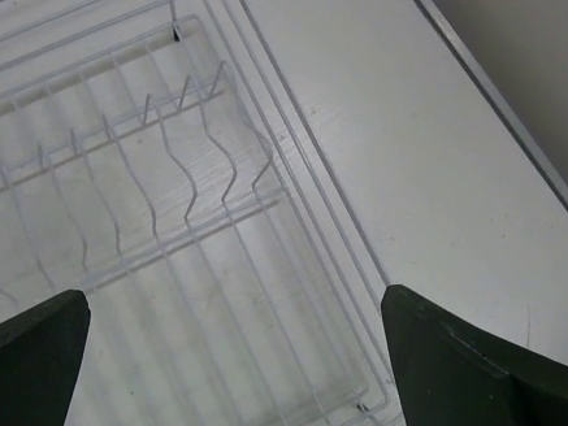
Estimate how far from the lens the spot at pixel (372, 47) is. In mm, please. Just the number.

477

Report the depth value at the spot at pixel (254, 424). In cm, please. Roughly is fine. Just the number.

41

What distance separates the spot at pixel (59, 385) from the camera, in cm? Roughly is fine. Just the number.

12

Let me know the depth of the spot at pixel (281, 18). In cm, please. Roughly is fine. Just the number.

47

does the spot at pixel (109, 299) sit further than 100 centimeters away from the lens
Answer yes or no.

No

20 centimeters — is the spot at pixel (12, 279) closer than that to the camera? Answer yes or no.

No

